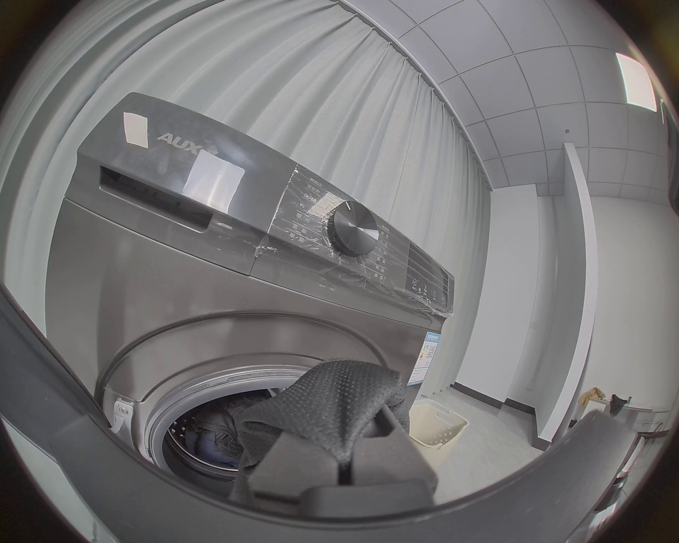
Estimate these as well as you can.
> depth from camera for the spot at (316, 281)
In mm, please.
184
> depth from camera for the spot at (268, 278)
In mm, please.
160
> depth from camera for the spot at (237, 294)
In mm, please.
149
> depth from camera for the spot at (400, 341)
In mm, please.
269
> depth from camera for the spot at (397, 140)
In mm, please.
967
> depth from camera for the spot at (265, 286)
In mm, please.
160
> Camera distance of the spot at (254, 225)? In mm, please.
142
